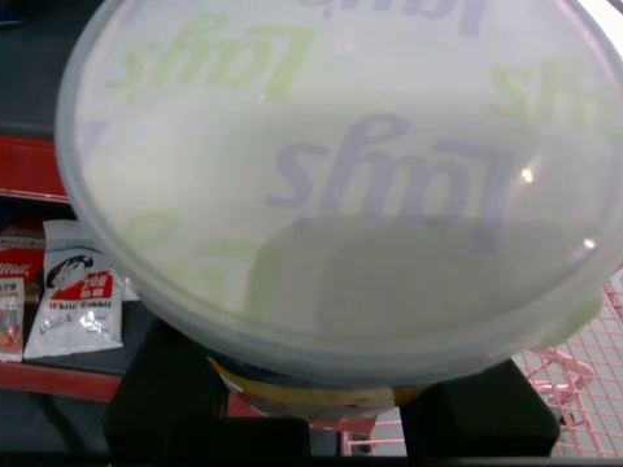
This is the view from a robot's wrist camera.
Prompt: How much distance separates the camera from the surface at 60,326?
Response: 57.5 cm

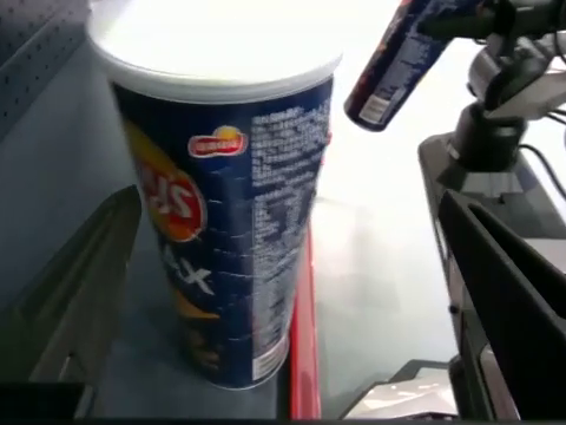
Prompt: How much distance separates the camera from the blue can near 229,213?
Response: 13.0 cm

